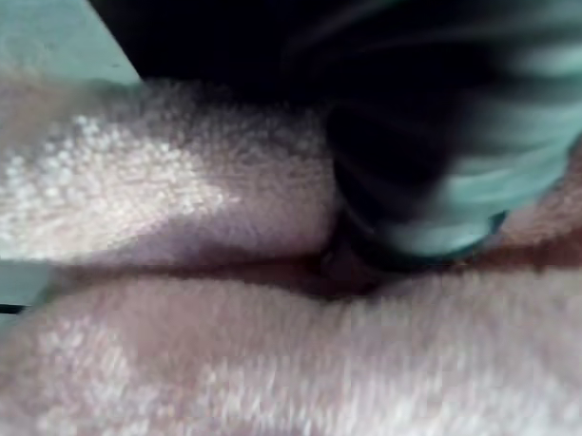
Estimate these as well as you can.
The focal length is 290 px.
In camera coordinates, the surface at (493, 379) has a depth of 0.083 meters.
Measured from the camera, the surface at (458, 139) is 0.063 meters away.
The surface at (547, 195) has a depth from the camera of 0.076 meters.
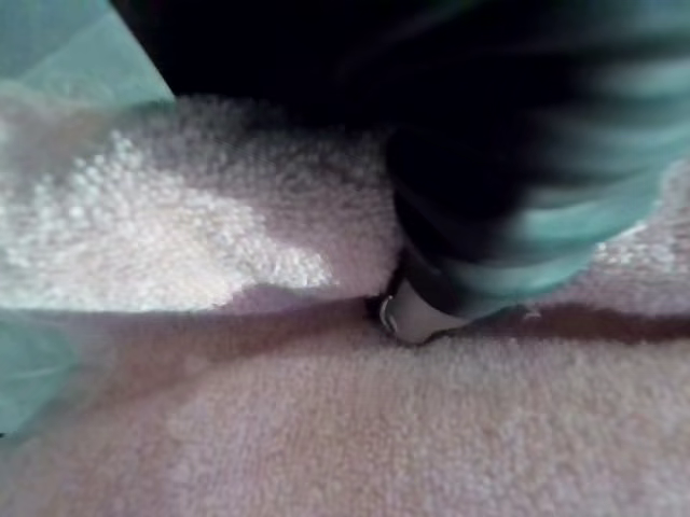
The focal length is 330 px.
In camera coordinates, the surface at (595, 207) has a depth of 0.071 meters.
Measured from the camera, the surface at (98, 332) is 0.142 meters away.
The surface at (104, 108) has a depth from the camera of 0.103 meters.
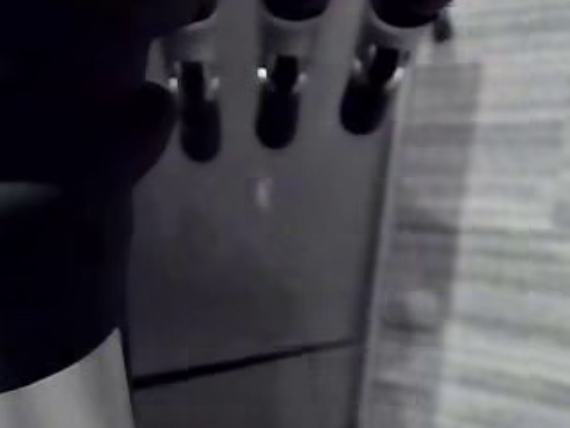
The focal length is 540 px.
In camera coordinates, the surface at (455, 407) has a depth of 0.571 meters.
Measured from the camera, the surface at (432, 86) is 0.626 meters away.
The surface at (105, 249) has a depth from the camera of 0.065 meters.
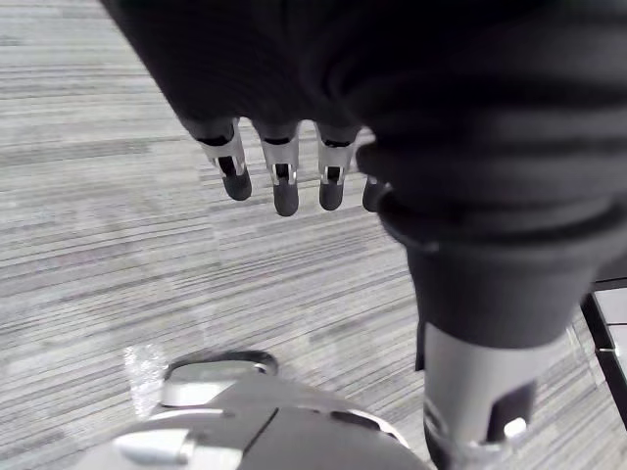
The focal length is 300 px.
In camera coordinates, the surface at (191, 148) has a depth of 0.549 meters.
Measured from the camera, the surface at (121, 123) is 0.517 meters away.
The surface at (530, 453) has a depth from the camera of 0.667 meters.
